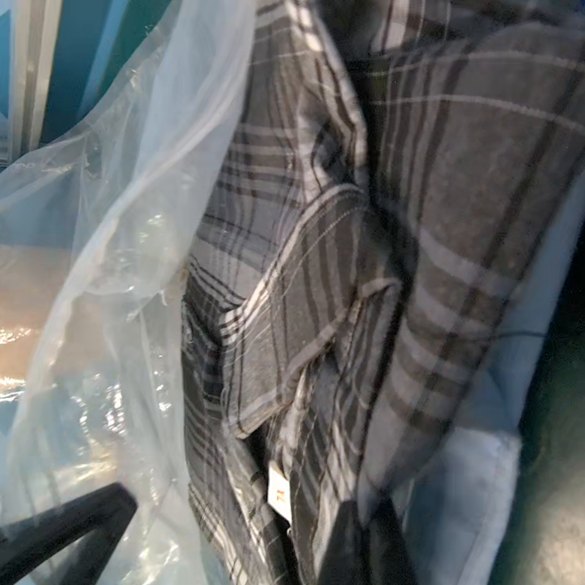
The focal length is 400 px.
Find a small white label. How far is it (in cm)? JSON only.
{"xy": [280, 485], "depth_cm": 16.5}
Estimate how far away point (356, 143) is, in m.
0.114
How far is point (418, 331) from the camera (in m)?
0.090
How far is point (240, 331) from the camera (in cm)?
18.0
